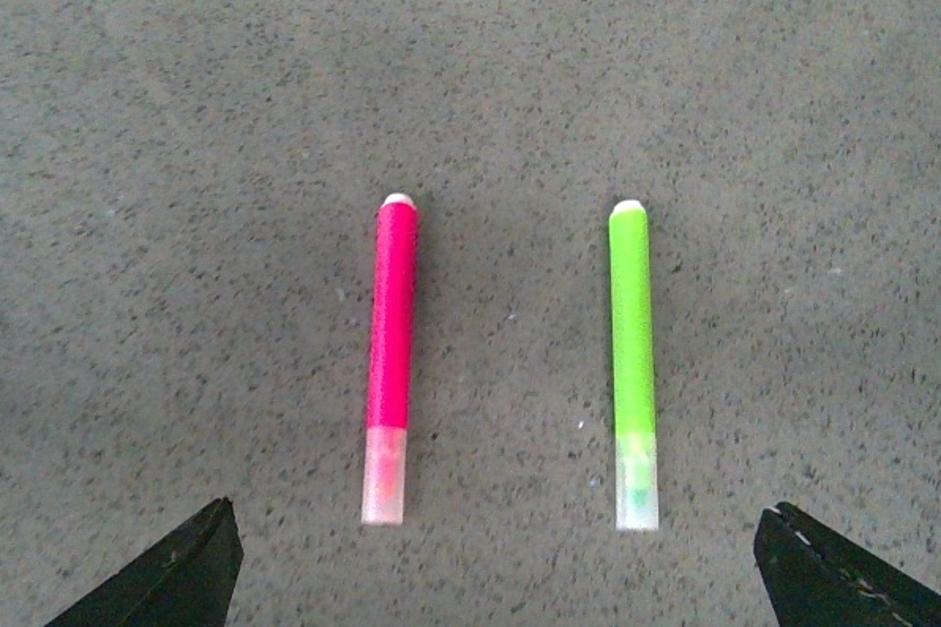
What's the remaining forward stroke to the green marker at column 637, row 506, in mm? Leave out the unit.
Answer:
100
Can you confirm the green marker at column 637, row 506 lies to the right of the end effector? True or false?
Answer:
true
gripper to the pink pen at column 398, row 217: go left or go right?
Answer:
left
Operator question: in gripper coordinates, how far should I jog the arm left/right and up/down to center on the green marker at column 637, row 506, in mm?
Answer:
65 to the right, 85 down
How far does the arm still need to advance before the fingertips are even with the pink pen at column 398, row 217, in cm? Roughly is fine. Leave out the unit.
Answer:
17
